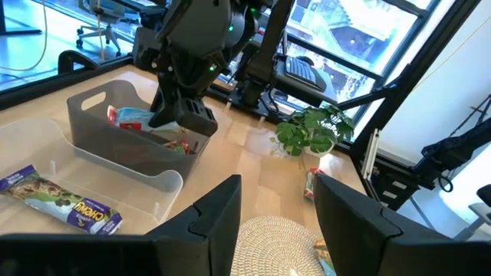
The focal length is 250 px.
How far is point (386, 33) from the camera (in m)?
3.23
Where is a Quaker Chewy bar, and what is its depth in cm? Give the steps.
Location: (79, 211)
Edges: (8, 175), (120, 226)
Span in pixels = √((120 - 8)² + (226 - 175)²) = 123 px
Real span ≈ 13.5 cm
Depth = focal length × real span / span in pixels = 250 × 13.5 / 123 = 27.4 cm
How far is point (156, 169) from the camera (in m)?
0.36
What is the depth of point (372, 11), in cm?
312.3
